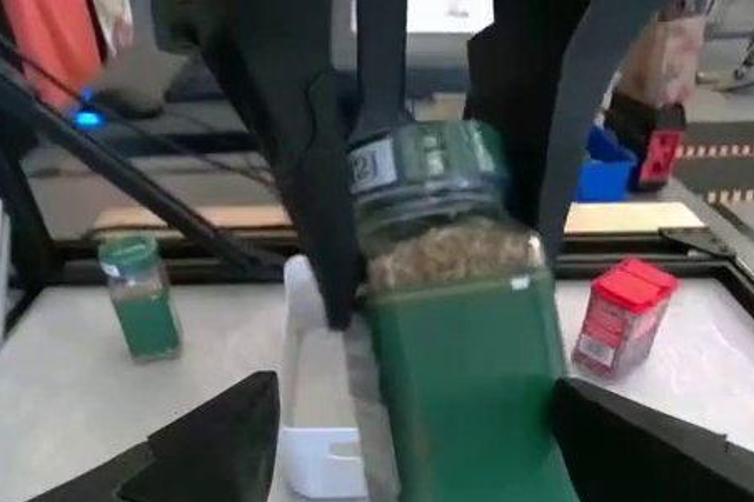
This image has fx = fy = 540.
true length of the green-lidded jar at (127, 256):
0.11 m
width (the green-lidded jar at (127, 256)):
0.05 m
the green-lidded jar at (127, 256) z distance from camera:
0.44 m
